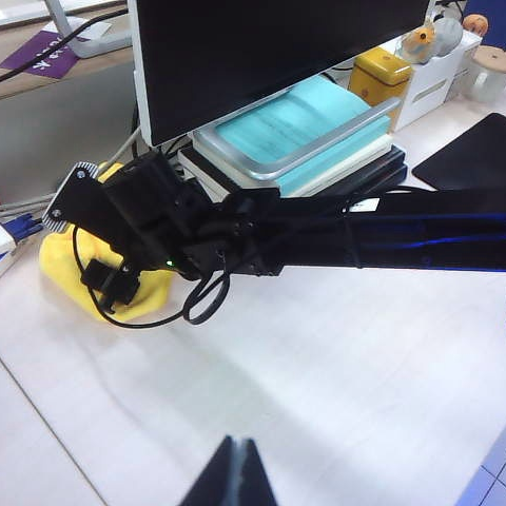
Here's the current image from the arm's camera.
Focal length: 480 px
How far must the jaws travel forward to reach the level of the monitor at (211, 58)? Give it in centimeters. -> 43.8 cm ahead.
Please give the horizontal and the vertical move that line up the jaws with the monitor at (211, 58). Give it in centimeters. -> Just 6.7 cm to the left and 1.9 cm up.
